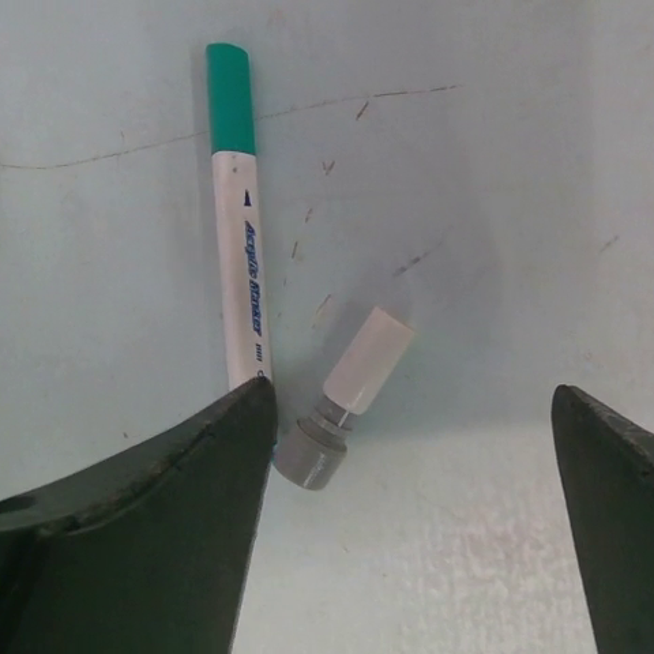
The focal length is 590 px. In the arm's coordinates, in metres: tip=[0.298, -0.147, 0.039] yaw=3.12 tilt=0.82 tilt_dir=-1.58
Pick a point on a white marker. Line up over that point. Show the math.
White marker: at (230, 78)
Where the gripper would land: (412, 381)
Error right in the image ≈ -0.051 m
Error up in the image ≈ 0.088 m
Image right, in the arm's axes = (cos(yaw), sin(yaw)) = (cos(3.12), sin(3.12)) = (-1.000, 0.022)
Image up, in the arm's axes = (-sin(yaw), cos(yaw)) = (-0.022, -1.000)
Move = error right × image right + error up × image up = -0.051 × (-1.000, 0.022) + 0.088 × (-0.022, -1.000) = (0.049, -0.089) m
New position = tip + move = (0.298, -0.147) + (0.049, -0.089) = (0.347, -0.236) m
Length of the move = √(0.049² + (-0.089)²) = 0.102 m
Lined up before the move (within 0.02 m)? 0.102 ≥ 0.02, so no
